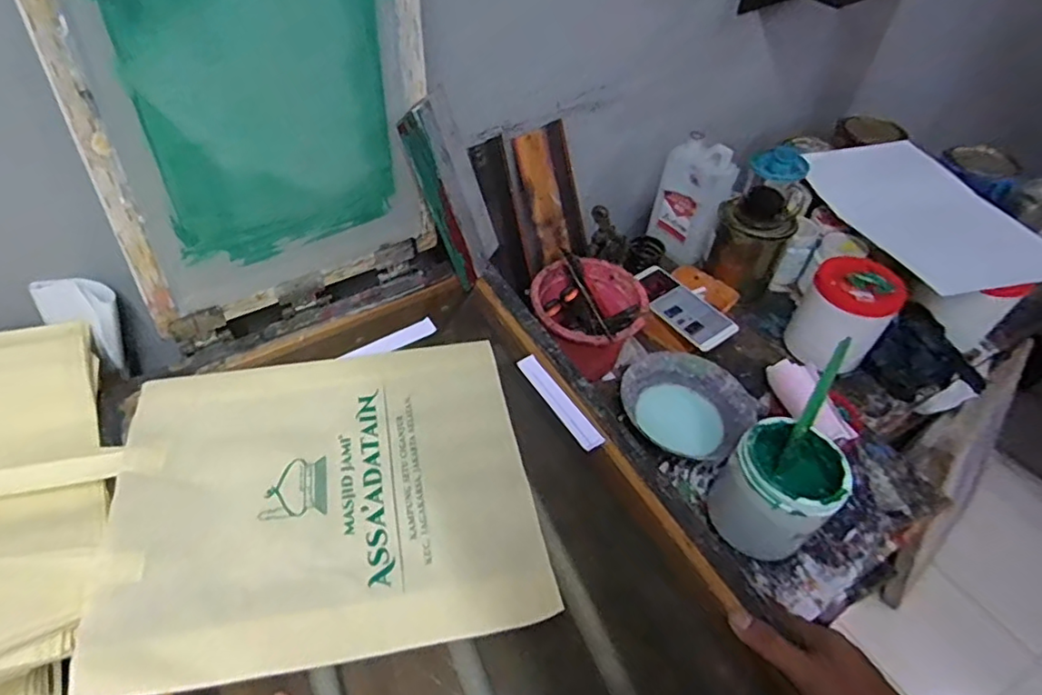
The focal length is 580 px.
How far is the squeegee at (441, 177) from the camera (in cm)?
71.8
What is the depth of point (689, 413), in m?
0.73
